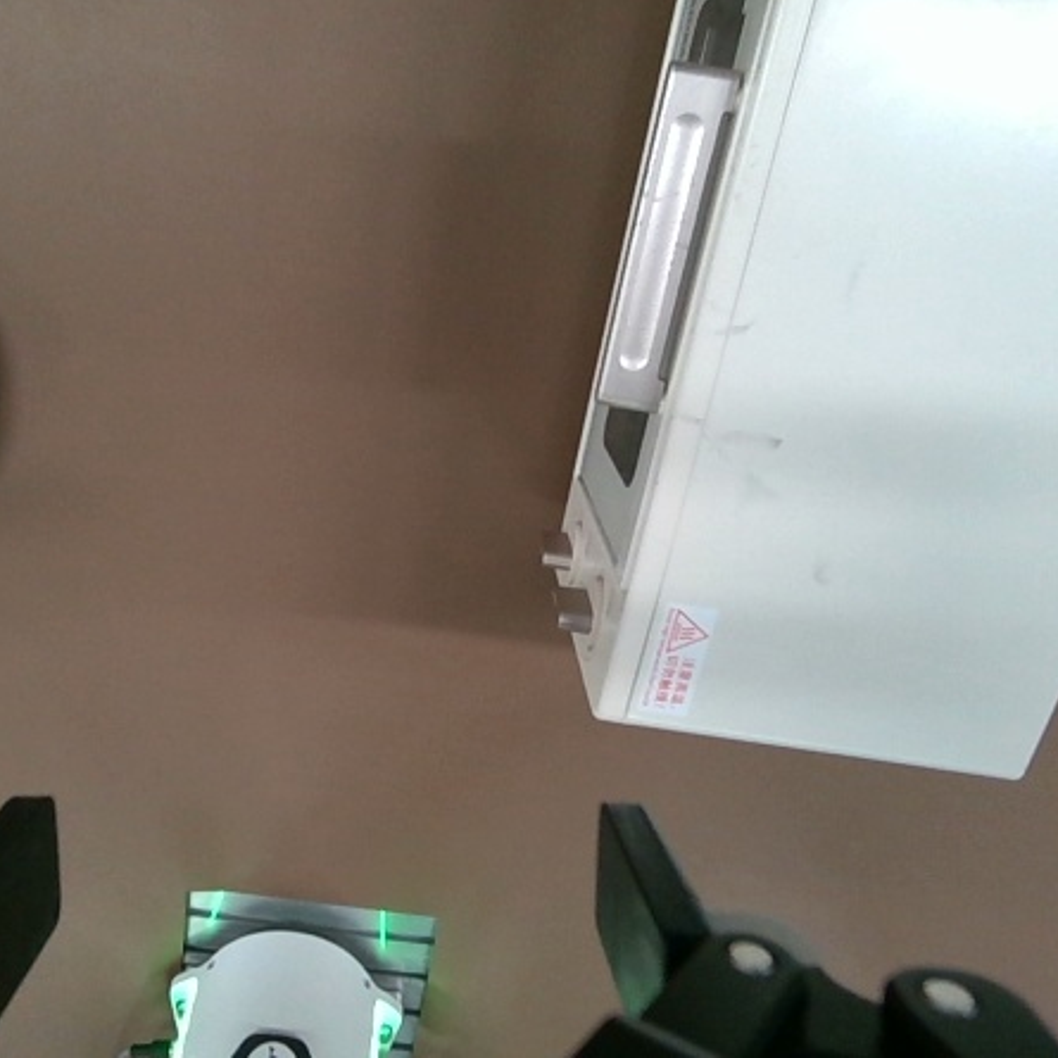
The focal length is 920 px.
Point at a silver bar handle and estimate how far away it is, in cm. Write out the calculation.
Pixel: (695, 93)
Endpoints: (621, 407), (704, 68)
Span in the image = sqrt((704 - 621)^2 + (407 - 68)^2) = 349 px
Real span: about 13.2 cm
Distance = focal length * real span / span in the image = 920 * 13.2 / 349 = 34.8 cm
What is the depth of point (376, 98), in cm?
51.9
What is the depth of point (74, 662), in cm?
64.9
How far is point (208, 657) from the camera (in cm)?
64.5
